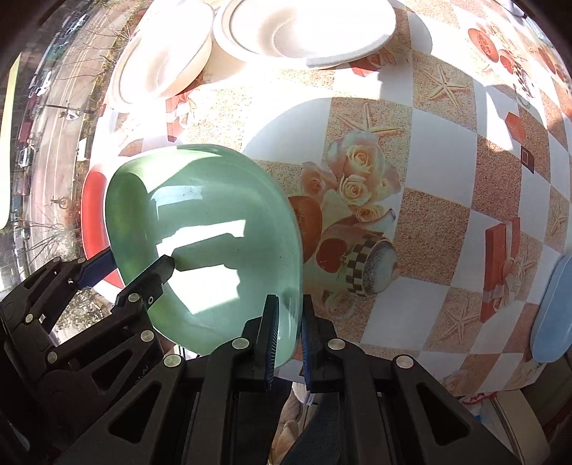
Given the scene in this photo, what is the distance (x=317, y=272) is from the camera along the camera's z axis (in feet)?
0.88

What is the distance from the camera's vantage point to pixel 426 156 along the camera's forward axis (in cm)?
21.1

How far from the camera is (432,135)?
0.663 ft

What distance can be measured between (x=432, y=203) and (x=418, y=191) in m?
0.02

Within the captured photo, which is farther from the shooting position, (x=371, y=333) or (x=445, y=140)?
(x=371, y=333)

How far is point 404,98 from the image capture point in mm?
198

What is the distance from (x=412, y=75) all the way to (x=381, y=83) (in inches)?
1.98

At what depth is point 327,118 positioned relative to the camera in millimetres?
225

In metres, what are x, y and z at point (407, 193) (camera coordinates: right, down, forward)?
(0.143, -0.060, 0.226)

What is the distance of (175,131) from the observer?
262 mm

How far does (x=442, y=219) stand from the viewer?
0.727 ft

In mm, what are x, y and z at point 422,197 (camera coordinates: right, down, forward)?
(162, -56, 223)

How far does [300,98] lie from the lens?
8.88 inches

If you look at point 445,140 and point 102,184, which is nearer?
point 445,140

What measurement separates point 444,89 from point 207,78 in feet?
1.08

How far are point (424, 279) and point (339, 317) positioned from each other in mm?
124
